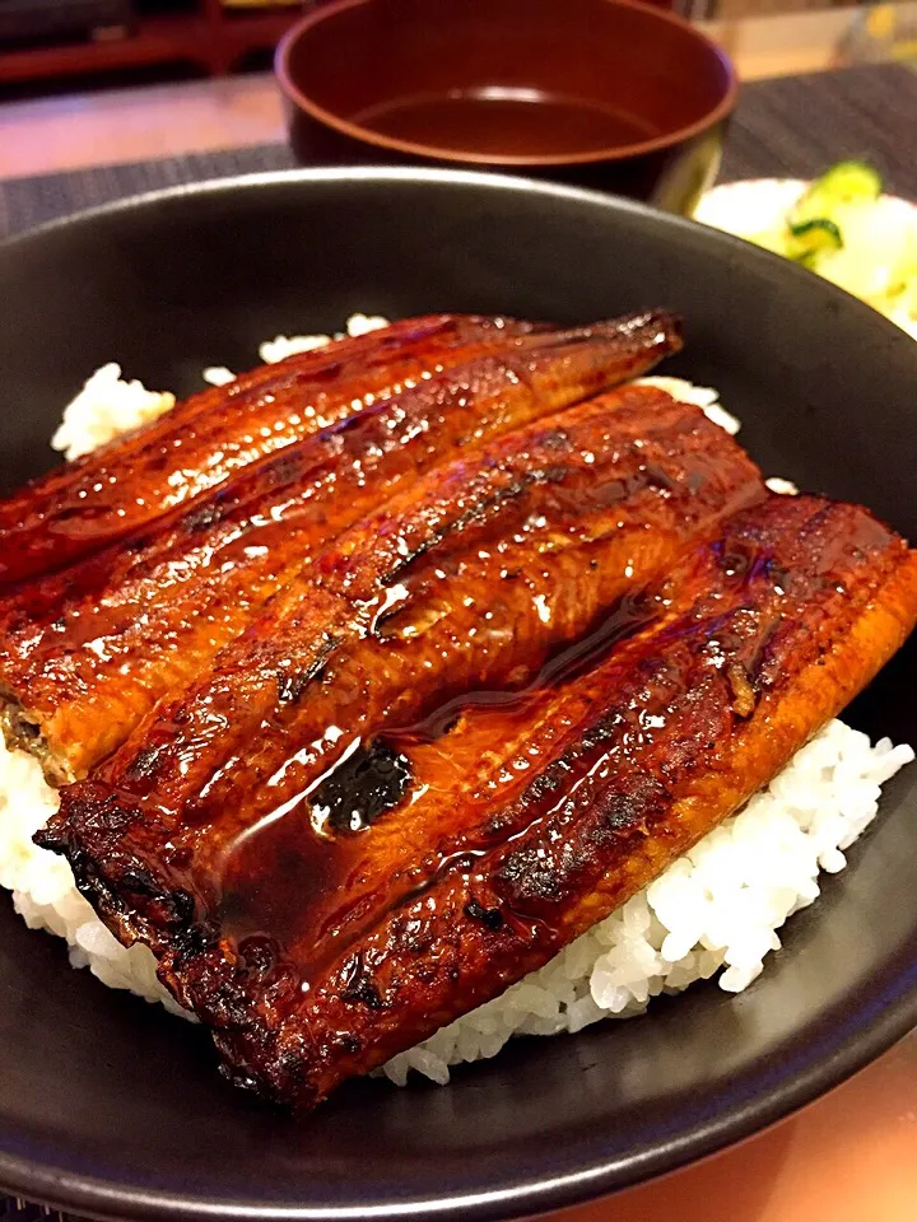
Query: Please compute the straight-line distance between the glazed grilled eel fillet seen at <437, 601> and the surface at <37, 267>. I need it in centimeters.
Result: 11.5
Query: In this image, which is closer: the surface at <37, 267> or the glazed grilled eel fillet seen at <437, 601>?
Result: glazed grilled eel fillet seen at <437, 601>
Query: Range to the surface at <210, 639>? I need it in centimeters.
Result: 25.9
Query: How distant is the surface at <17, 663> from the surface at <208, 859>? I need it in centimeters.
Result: 4.6
